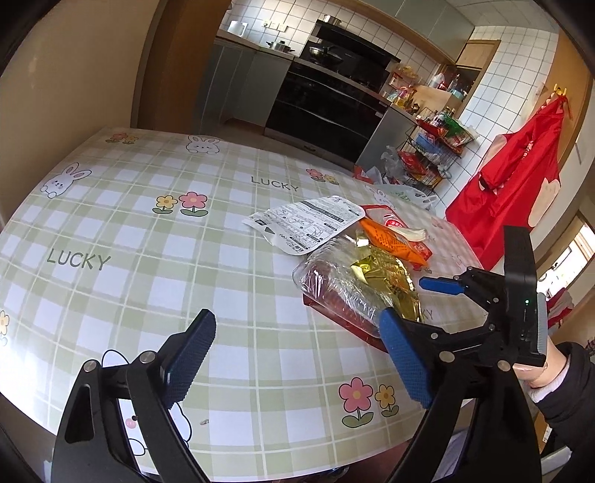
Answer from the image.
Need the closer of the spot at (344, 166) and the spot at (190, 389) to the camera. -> The spot at (190, 389) is the nearer one.
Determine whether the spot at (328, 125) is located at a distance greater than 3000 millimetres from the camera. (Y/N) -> N
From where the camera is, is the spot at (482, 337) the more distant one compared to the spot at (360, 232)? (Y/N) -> N
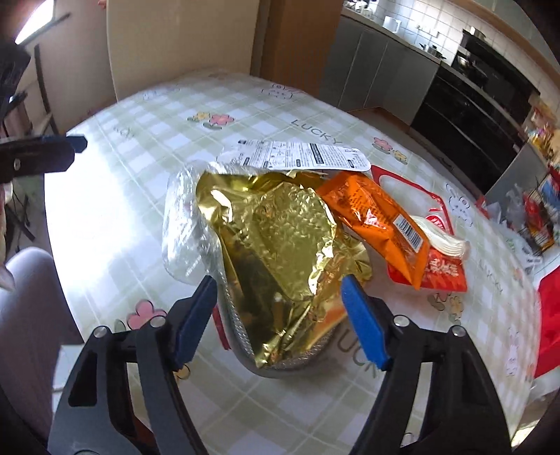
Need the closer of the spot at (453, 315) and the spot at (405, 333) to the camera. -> The spot at (405, 333) is the nearer one.
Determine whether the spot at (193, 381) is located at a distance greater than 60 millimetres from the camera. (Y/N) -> Y
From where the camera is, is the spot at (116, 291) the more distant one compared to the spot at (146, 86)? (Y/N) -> N
